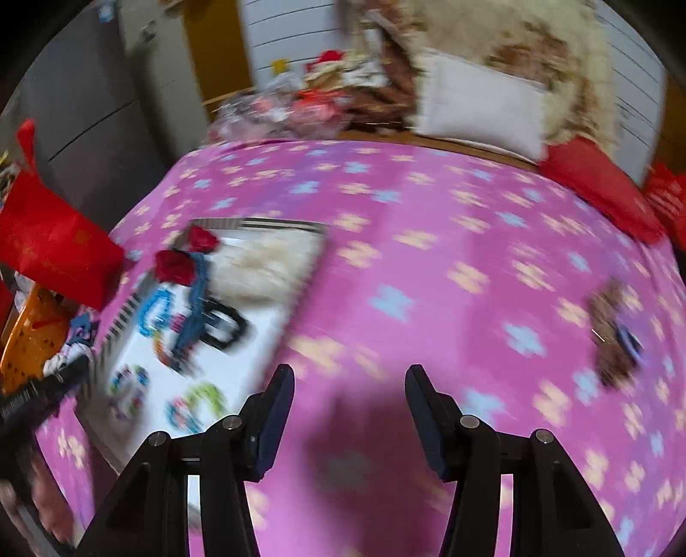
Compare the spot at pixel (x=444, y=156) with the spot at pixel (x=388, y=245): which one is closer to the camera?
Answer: the spot at pixel (x=388, y=245)
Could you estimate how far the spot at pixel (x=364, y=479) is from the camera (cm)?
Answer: 17.0 centimetres
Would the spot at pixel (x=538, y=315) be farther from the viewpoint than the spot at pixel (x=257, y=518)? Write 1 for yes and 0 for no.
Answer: 1
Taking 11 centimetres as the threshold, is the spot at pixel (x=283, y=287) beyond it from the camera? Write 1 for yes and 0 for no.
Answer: 1
